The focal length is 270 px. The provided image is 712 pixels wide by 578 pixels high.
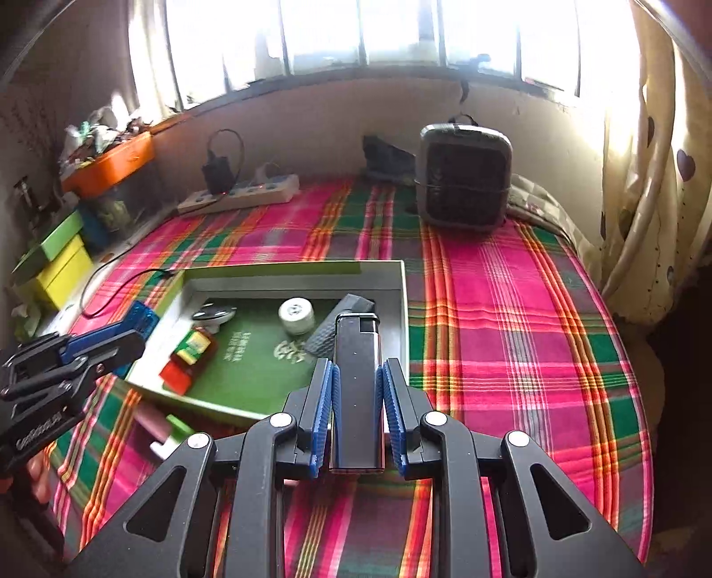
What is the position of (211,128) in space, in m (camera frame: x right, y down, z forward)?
(-0.305, -0.363, 0.443)

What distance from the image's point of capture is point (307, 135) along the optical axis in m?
0.444

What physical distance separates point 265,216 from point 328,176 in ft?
0.559

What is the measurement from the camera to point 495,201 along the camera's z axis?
0.279 m

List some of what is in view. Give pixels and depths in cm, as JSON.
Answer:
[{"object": "dark lighter", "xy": [358, 391], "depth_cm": 11.1}, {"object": "plaid cloth", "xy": [511, 312], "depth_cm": 22.7}]

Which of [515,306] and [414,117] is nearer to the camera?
[515,306]

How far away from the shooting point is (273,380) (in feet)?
0.657

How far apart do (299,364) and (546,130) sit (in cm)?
54.6

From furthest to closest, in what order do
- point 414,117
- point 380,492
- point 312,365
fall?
point 414,117 → point 312,365 → point 380,492

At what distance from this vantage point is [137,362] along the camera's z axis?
0.192m

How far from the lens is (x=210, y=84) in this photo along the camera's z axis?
1.322ft

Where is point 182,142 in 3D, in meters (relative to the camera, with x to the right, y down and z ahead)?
(-0.396, -0.359, 0.464)

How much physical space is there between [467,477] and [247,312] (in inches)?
9.56

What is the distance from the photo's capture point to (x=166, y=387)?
0.641ft

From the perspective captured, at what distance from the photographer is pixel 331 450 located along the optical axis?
96 millimetres

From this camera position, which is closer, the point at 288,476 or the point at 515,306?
the point at 288,476

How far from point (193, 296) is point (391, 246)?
239 mm

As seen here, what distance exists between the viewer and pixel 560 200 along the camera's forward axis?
1.350ft
